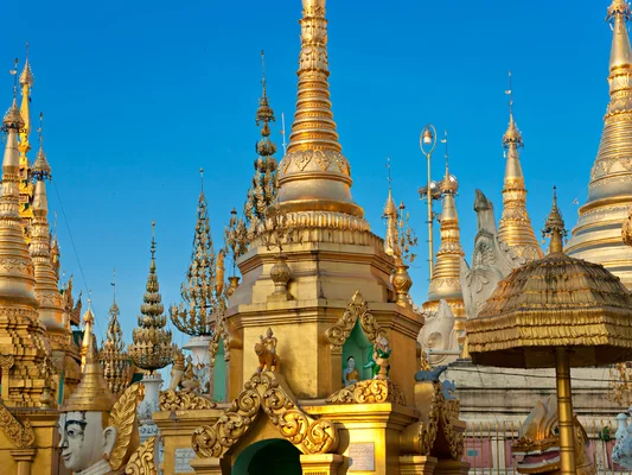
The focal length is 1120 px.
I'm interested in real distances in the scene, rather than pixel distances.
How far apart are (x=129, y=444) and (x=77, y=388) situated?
4.52 feet

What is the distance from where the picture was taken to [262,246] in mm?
14722

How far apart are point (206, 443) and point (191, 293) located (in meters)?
16.3

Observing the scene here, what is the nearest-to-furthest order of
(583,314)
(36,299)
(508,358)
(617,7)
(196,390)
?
(583,314)
(508,358)
(196,390)
(36,299)
(617,7)

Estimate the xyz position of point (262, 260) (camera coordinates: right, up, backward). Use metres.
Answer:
(-0.70, -0.30, -14.68)

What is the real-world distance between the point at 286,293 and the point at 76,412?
331 cm

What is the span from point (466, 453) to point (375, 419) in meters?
6.52

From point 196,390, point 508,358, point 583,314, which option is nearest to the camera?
point 583,314

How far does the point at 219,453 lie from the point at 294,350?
5.59 ft

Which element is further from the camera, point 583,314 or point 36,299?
point 36,299

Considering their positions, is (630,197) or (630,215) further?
(630,197)

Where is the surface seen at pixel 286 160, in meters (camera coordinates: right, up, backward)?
(-0.41, 1.07, -15.65)

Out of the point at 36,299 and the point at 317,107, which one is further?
the point at 36,299

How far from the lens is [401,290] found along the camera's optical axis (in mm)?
14750

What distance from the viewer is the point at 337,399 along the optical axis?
12463 millimetres

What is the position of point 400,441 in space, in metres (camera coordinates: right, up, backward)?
(0.95, -2.29, -12.64)

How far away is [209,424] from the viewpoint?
524 inches

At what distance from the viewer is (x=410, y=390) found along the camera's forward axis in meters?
14.2

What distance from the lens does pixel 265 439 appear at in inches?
491

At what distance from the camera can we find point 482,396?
67.3 feet

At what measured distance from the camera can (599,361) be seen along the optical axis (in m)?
11.6

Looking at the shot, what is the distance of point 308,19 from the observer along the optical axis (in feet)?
53.6

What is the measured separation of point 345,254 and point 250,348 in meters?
1.72
